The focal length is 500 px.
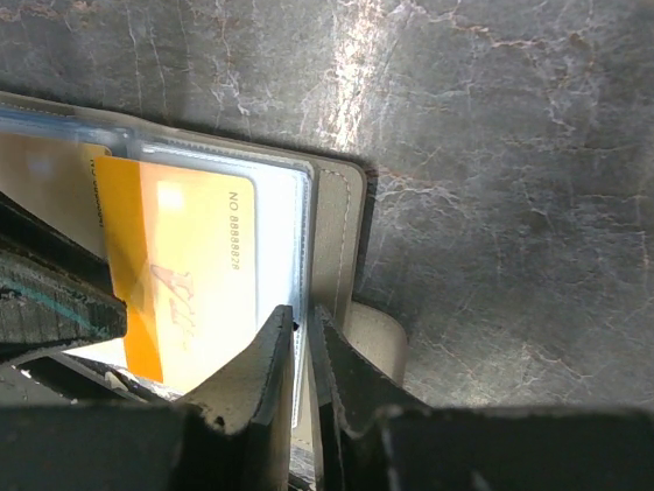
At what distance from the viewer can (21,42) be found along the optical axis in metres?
0.167

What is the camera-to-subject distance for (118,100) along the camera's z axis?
0.521 feet

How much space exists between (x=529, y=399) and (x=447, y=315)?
0.105ft

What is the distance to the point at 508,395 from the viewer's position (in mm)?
141

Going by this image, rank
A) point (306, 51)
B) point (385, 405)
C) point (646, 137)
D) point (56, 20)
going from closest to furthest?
1. point (385, 405)
2. point (646, 137)
3. point (306, 51)
4. point (56, 20)

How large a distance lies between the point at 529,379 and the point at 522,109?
0.232ft

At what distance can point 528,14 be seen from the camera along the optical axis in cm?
10.7

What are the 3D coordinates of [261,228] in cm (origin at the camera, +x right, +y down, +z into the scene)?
(-1.8, -0.5, 14.2)

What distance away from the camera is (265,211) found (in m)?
0.139

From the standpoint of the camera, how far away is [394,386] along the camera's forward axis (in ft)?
0.282

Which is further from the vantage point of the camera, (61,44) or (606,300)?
(61,44)

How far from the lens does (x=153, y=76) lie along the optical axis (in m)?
0.150

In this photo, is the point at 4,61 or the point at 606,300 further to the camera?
the point at 4,61

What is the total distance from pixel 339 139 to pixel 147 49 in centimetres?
6.6

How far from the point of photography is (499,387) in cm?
14.1

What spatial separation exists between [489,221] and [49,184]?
5.47 inches

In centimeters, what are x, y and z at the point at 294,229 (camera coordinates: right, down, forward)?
(-0.9, -0.4, 13.8)

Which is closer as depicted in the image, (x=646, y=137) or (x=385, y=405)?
(x=385, y=405)

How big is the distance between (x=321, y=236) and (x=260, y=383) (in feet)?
0.202

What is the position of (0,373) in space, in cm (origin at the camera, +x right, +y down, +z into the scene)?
(-17.2, 6.8, 25.5)

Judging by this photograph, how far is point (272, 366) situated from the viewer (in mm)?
94

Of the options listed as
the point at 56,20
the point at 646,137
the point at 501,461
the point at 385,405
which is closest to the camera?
the point at 501,461
